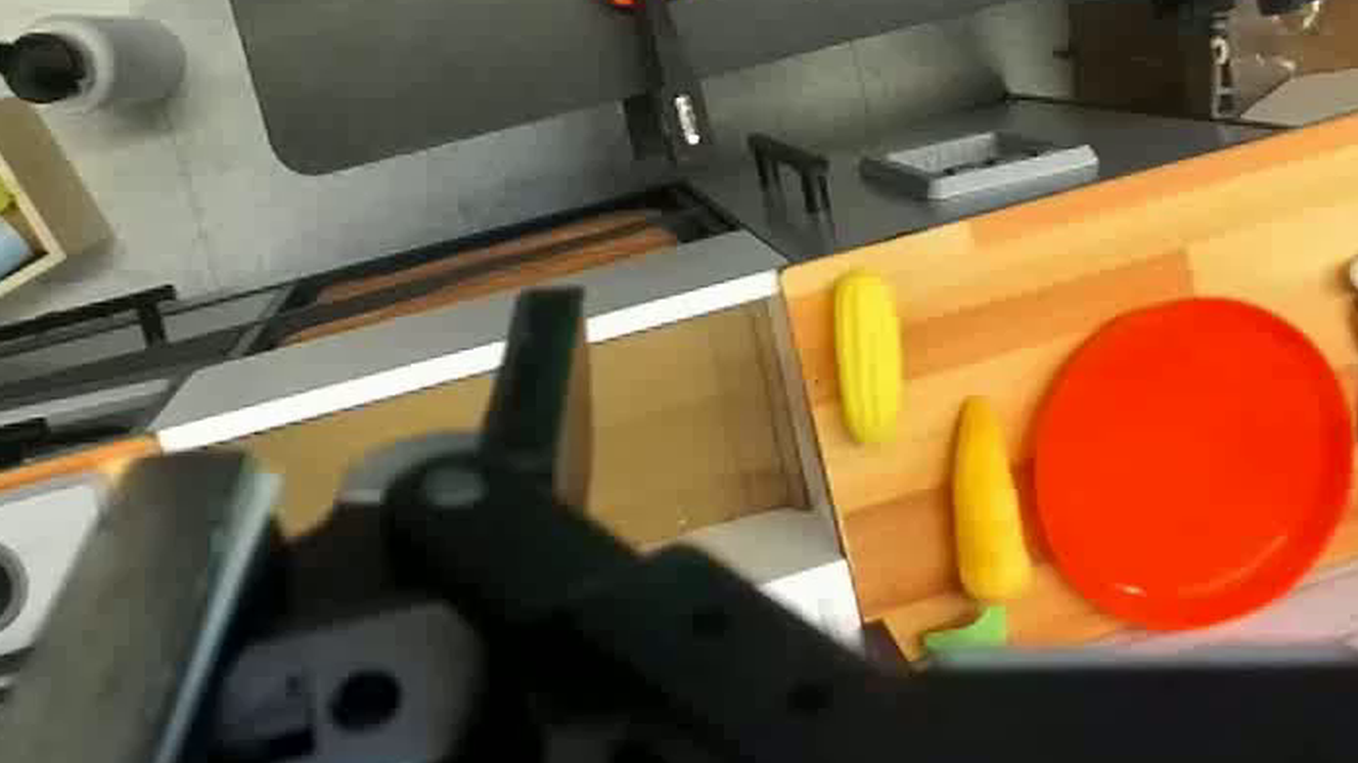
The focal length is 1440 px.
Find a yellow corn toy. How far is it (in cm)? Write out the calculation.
Position in the image: (867, 357)
Edge pixels: (862, 270), (876, 443)
Apparent size = √((876 − 862)² + (443 − 270)²) = 174 px
Actual size ≈ 9.1 cm
Depth = focal length × actual size / apparent size = 1440 × 9.1 / 174 = 75.3 cm
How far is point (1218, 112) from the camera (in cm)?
100.5
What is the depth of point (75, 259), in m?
1.304
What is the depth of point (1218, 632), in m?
0.794
